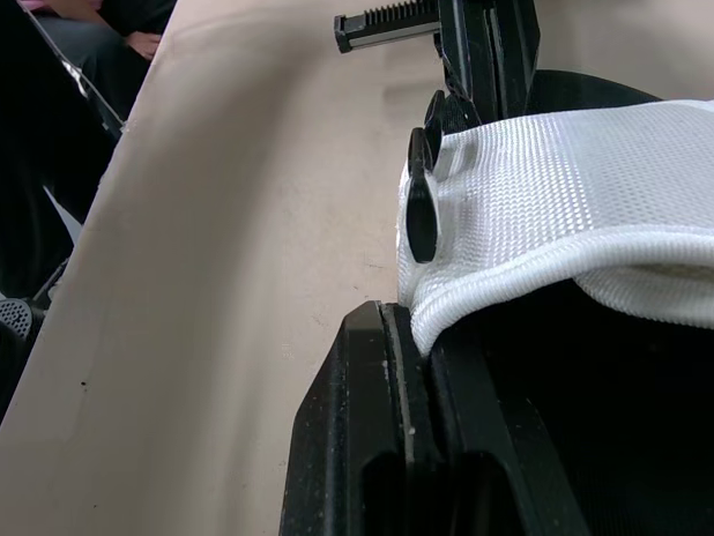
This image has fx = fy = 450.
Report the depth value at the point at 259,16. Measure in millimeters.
276 mm.
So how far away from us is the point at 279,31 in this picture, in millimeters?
259 mm.
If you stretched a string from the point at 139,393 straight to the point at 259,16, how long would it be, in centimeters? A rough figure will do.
24 cm.
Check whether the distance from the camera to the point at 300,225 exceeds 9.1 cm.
Yes.
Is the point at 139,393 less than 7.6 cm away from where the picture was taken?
No.
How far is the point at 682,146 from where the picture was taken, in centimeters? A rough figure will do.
8 cm.
